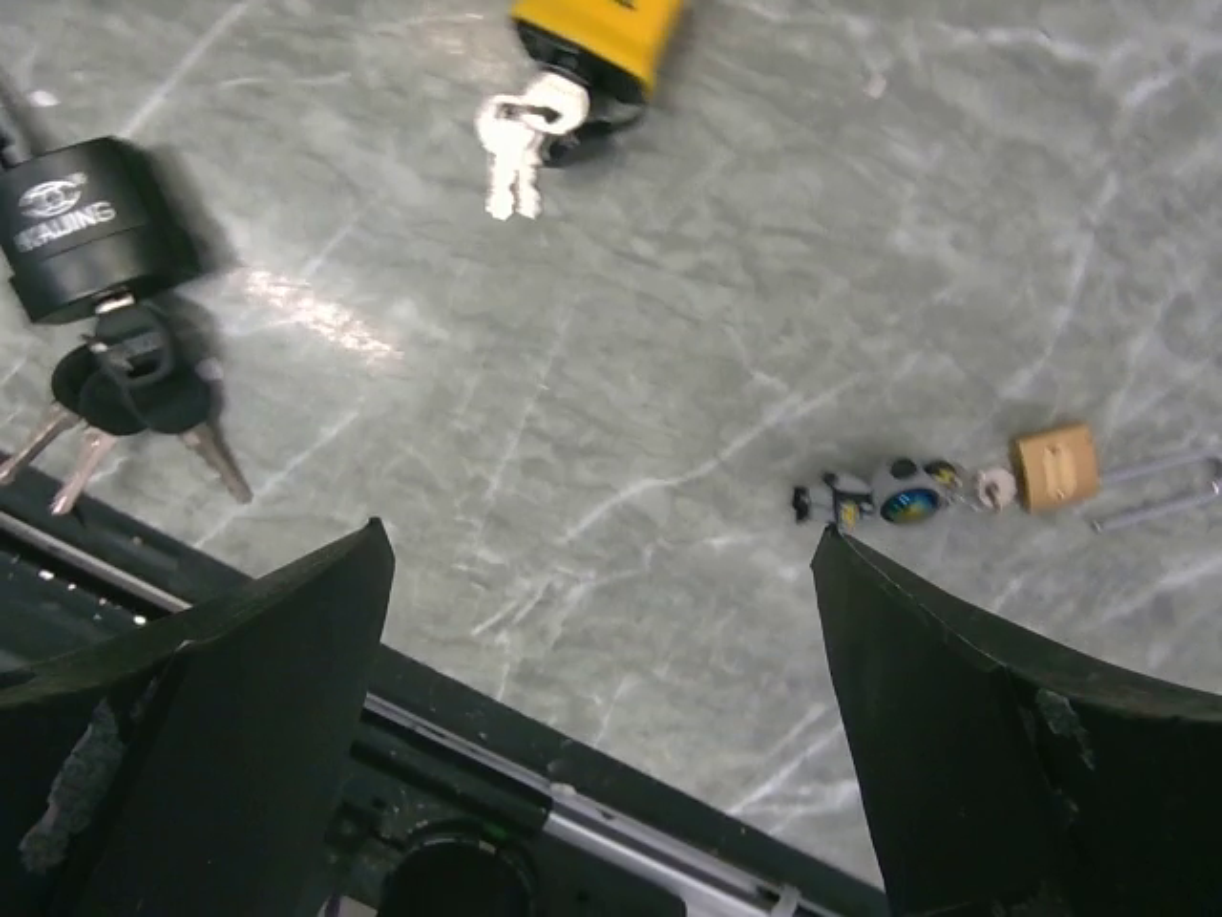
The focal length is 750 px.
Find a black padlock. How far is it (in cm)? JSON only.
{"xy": [90, 230], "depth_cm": 24.8}
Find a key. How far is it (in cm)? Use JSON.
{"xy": [73, 371], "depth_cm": 26.7}
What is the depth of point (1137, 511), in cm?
29.3
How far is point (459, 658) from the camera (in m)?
0.32
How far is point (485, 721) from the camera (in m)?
0.33
